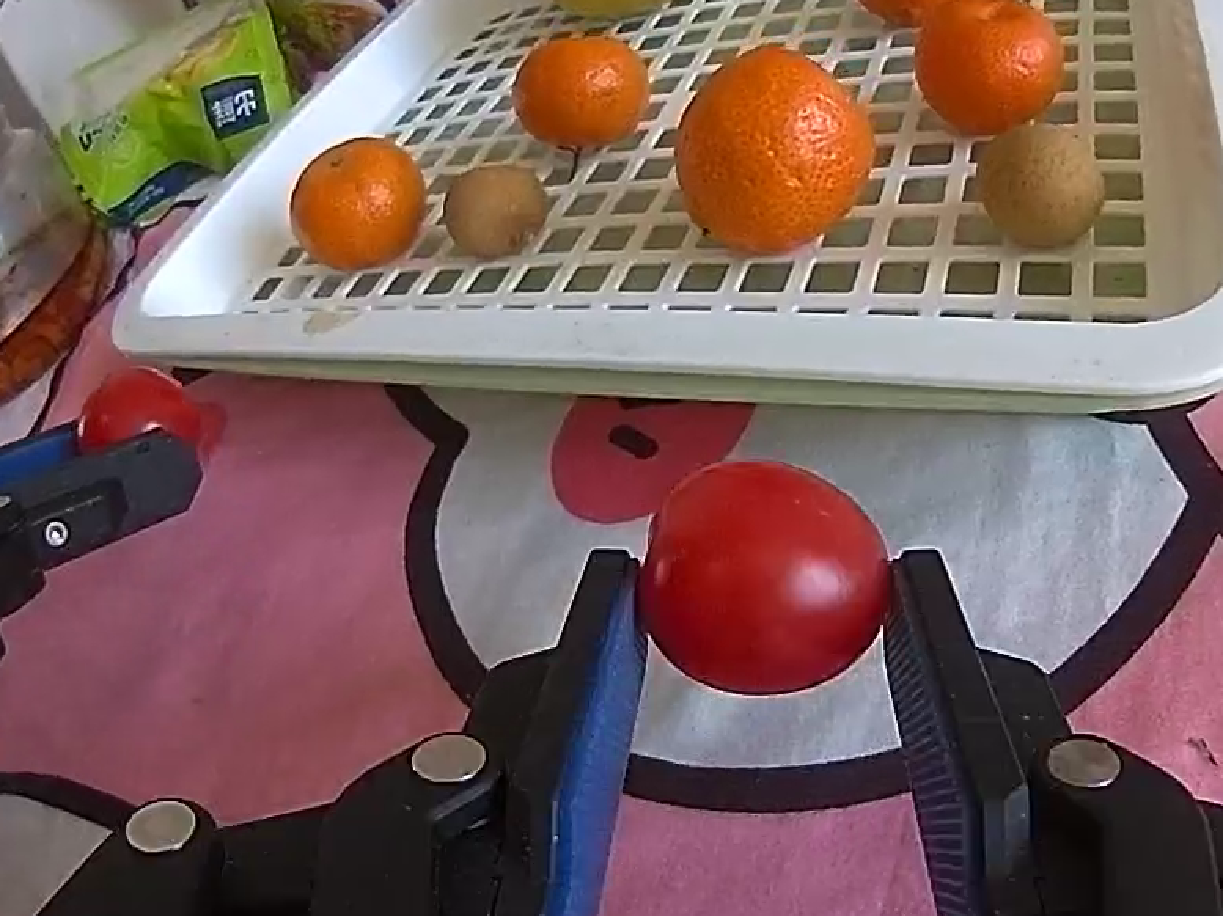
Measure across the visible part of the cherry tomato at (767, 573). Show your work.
Actual span ≈ 2.8 cm
Opposite edges: (744, 691), (788, 467)
Span in pixels = sqrt((788 - 744)^2 + (691 - 467)^2) = 228 px
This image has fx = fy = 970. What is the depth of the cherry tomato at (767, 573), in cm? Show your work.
Depth = focal length * actual span / span in pixels = 970 * 2.8 / 228 = 11.9 cm
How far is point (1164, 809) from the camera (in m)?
0.067
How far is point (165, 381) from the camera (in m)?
0.187
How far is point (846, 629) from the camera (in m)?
0.111
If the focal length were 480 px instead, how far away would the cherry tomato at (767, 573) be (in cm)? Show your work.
Depth = focal length * actual span / span in pixels = 480 * 2.8 / 228 = 5.9 cm
